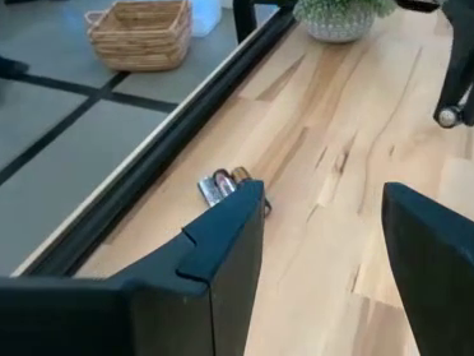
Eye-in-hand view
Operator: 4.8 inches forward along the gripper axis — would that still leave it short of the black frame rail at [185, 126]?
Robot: yes
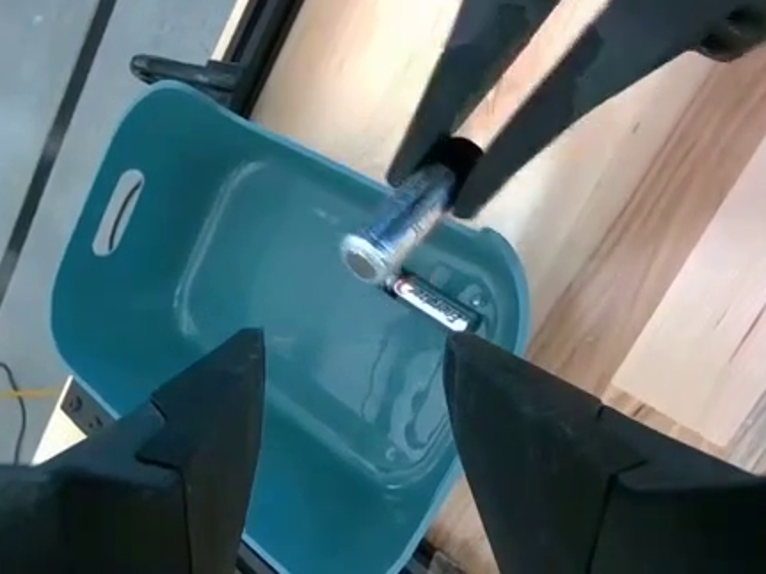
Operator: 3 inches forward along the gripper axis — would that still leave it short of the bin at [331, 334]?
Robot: yes
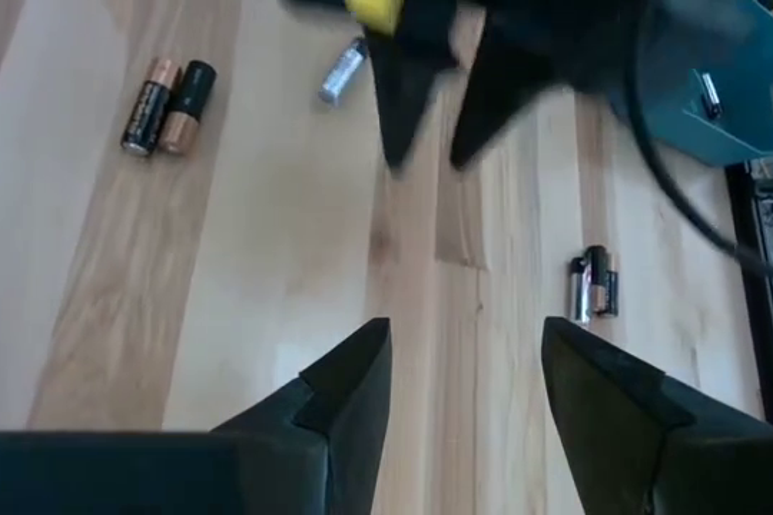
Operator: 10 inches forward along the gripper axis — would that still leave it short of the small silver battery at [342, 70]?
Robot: no
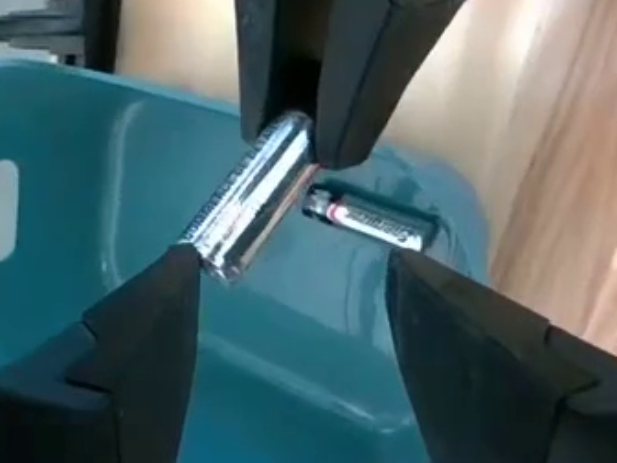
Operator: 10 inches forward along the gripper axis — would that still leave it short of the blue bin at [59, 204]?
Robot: no
